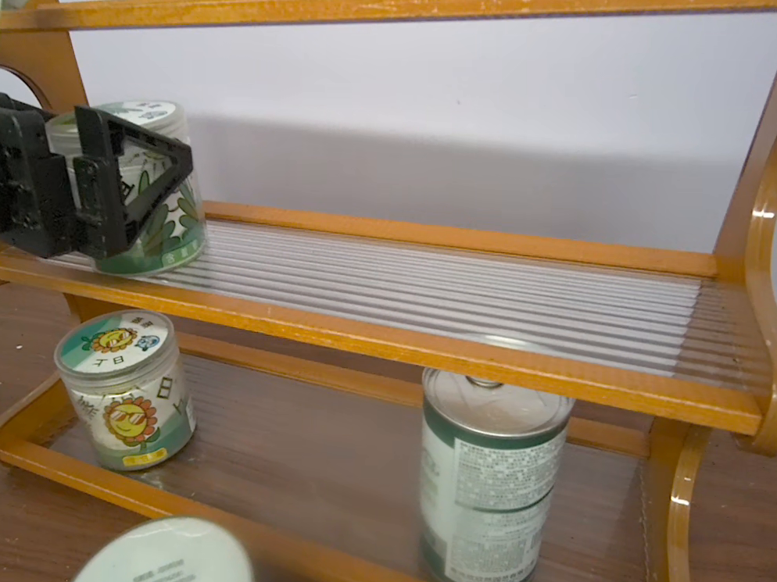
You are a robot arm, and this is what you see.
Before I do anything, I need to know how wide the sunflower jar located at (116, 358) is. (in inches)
approx. 3.1 inches
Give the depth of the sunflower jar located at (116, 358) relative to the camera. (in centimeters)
approx. 36.7 centimeters
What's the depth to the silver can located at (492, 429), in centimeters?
approx. 25.1 centimeters
